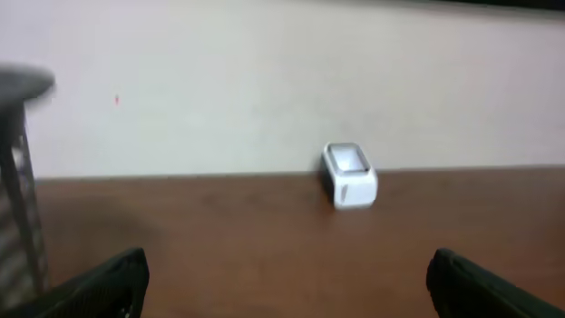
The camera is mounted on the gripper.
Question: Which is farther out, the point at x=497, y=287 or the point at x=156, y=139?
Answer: the point at x=156, y=139

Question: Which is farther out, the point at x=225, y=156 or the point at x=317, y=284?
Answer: the point at x=225, y=156

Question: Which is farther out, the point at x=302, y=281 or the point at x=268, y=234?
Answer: the point at x=268, y=234

